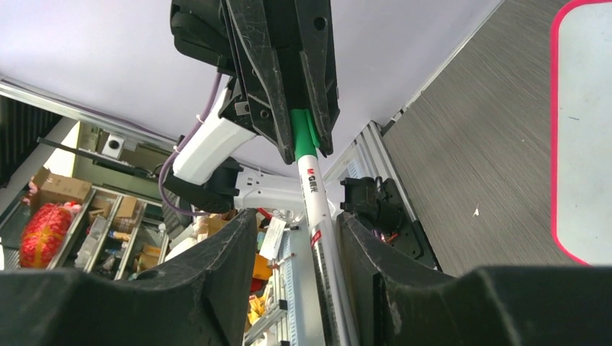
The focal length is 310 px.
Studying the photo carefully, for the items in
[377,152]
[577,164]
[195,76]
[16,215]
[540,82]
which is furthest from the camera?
[16,215]

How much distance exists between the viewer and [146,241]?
397.5 centimetres

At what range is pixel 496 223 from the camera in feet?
1.52

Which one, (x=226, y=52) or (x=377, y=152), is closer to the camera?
(x=226, y=52)

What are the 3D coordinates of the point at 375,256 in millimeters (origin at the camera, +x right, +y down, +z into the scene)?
(20, 22, 86)

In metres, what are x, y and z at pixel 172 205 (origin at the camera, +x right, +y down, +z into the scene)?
(-0.268, 0.059, 0.641)

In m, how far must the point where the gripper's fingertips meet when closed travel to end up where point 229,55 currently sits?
0.21

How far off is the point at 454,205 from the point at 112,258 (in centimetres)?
428.4

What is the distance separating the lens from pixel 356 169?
2.731 ft

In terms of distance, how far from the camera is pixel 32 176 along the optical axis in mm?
3779

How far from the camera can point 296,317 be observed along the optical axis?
85.6 cm

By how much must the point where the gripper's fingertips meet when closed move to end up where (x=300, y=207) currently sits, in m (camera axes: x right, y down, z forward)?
(0.000, 0.036, 0.412)

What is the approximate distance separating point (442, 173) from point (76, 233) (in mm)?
4483

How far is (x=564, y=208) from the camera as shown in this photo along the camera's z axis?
1.072 ft

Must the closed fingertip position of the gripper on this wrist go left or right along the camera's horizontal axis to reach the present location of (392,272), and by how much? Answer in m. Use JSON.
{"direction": "right", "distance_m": 0.024}

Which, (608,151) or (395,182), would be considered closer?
(608,151)

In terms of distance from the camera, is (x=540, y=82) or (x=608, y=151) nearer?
(x=608, y=151)

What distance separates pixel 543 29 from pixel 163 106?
777 mm

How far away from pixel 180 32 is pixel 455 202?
1.598ft

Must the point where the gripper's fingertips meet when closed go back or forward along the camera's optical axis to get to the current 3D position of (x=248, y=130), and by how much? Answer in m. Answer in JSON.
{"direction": "forward", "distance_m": 0.231}

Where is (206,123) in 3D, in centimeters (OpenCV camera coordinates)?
(-12.5, -7.0, 40.8)

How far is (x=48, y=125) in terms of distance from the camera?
12.307 ft

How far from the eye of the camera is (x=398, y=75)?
2.457ft

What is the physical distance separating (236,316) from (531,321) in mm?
83

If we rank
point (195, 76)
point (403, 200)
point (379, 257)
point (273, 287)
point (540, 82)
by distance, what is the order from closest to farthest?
point (379, 257) → point (540, 82) → point (403, 200) → point (195, 76) → point (273, 287)

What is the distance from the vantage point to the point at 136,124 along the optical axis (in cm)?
79.7

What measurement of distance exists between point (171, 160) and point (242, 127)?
17.6 cm
